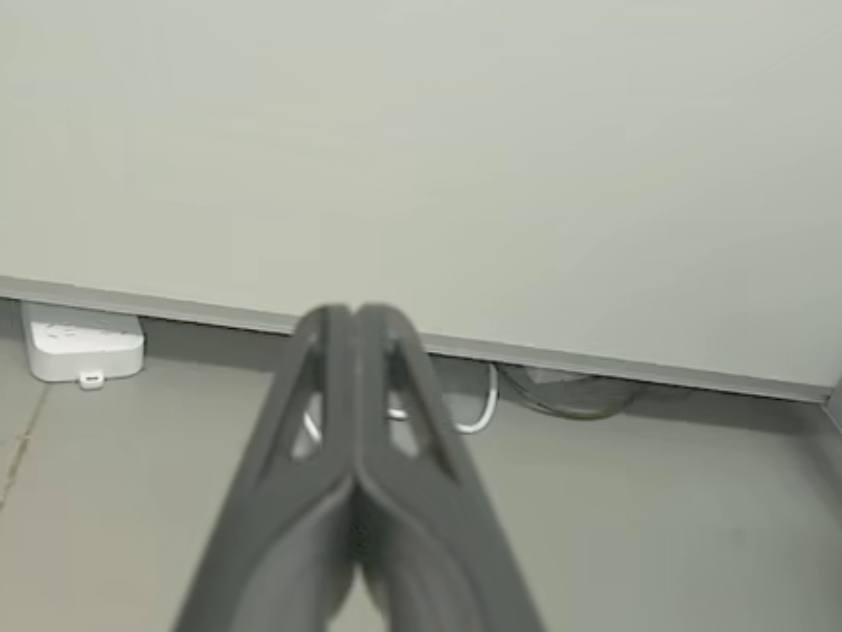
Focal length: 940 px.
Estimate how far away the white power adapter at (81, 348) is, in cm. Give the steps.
Physical size ≈ 9.3 cm
Endpoints: (28, 341), (142, 357)
Size in pixels = sqrt((142 - 28)^2 + (357 - 341)^2) = 115 px
Distance = focal length * physical size / size in pixels = 940 * 9.3 / 115 = 76.0 cm
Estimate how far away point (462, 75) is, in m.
0.685
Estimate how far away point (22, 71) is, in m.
0.664
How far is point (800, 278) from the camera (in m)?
0.808
